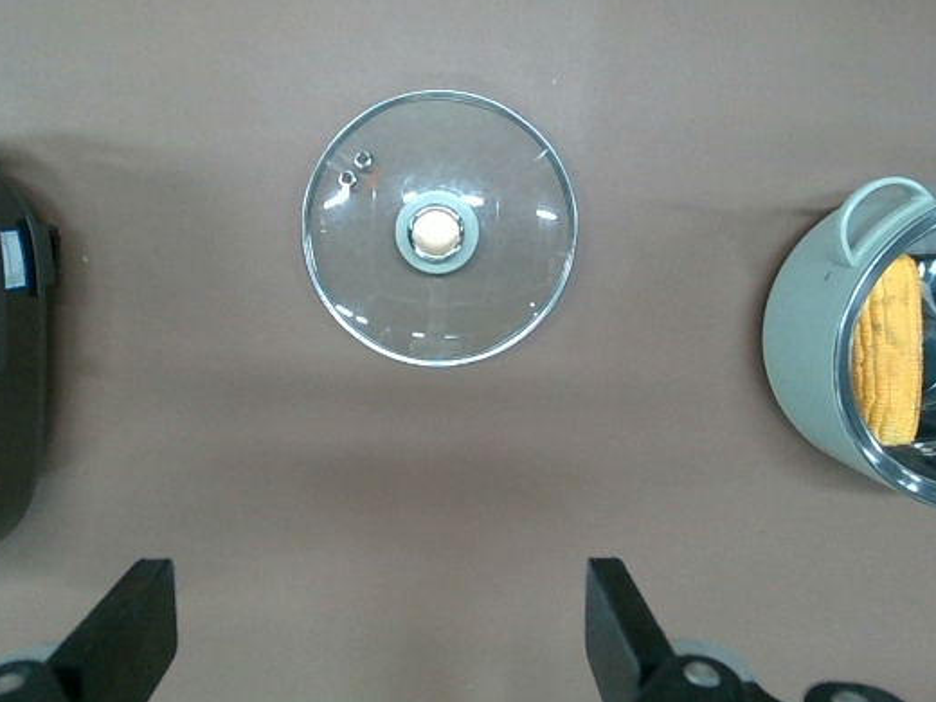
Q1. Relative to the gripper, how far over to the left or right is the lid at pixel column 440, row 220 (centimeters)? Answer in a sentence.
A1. The sideways correction needed to align the end effector with the lid at pixel column 440, row 220 is 2 cm right.

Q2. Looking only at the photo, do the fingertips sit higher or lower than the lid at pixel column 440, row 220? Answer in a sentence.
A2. In the photo, the fingertips appear lower than the lid at pixel column 440, row 220.

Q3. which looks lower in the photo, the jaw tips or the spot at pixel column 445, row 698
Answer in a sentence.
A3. The spot at pixel column 445, row 698 is lower in the photo.

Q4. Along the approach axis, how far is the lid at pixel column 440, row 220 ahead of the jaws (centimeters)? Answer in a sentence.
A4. The along-axis distance from the fingertips to the lid at pixel column 440, row 220 works out to 42 cm.

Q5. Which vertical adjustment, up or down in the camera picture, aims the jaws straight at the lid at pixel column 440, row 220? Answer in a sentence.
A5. For the fingers to point right at the lid at pixel column 440, row 220, the wrist-cam view says move up.

